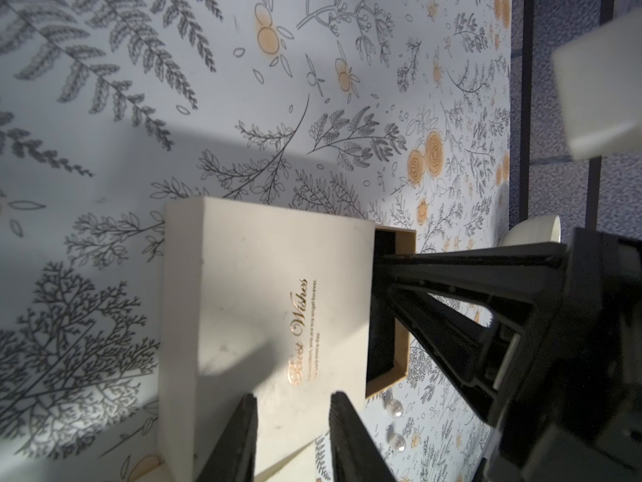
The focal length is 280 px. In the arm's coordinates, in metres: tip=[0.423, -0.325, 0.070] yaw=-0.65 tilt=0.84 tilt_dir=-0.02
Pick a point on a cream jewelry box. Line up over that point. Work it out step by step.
Cream jewelry box: at (262, 327)
Going straight down, the gripper lands at: (271, 393)
Offset right in the image ~ -0.004 m
Offset up in the image ~ 0.023 m
Image right, in the arm's axes = (cos(yaw), sin(yaw)) = (cos(-0.65), sin(-0.65)) = (0.796, -0.605)
Image up, in the arm's axes = (-sin(yaw), cos(yaw)) = (0.605, 0.796)
Move = offset right * image right + offset up * image up = -0.004 * (0.796, -0.605) + 0.023 * (0.605, 0.796) = (0.011, 0.021) m
New position = tip + move = (0.423, -0.325) + (0.011, 0.021) = (0.434, -0.304) m
Distance to move = sqrt(0.011**2 + 0.021**2) = 0.024 m
Lined up before the move (within 0.02 m)? 0.024 >= 0.02, so no
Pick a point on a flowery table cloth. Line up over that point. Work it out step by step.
Flowery table cloth: at (39, 128)
Going straight down, the gripper lands at: (271, 393)
Offset right in the image ~ -0.062 m
Offset up in the image ~ 0.083 m
Image right, in the arm's axes = (cos(yaw), sin(yaw)) = (cos(-0.65), sin(-0.65)) = (0.796, -0.605)
Image up, in the arm's axes = (-sin(yaw), cos(yaw)) = (0.605, 0.796)
Move = offset right * image right + offset up * image up = -0.062 * (0.796, -0.605) + 0.083 * (0.605, 0.796) = (0.001, 0.104) m
New position = tip + move = (0.423, -0.325) + (0.001, 0.104) = (0.424, -0.221) m
Distance to move = sqrt(0.001**2 + 0.104**2) = 0.104 m
Lined up before the move (within 0.02 m)? 0.104 >= 0.02, so no
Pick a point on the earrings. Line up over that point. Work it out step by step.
Earrings: at (396, 408)
Going straight down, the gripper lands at: (271, 393)
Offset right in the image ~ 0.154 m
Offset up in the image ~ -0.075 m
Image right, in the arm's axes = (cos(yaw), sin(yaw)) = (cos(-0.65), sin(-0.65)) = (0.796, -0.605)
Image up, in the arm's axes = (-sin(yaw), cos(yaw)) = (0.605, 0.796)
Move = offset right * image right + offset up * image up = 0.154 * (0.796, -0.605) + (-0.075) * (0.605, 0.796) = (0.077, -0.153) m
New position = tip + move = (0.423, -0.325) + (0.077, -0.153) = (0.500, -0.478) m
Distance to move = sqrt(0.077**2 + (-0.153)**2) = 0.171 m
Lined up before the move (within 0.02 m)? 0.171 >= 0.02, so no
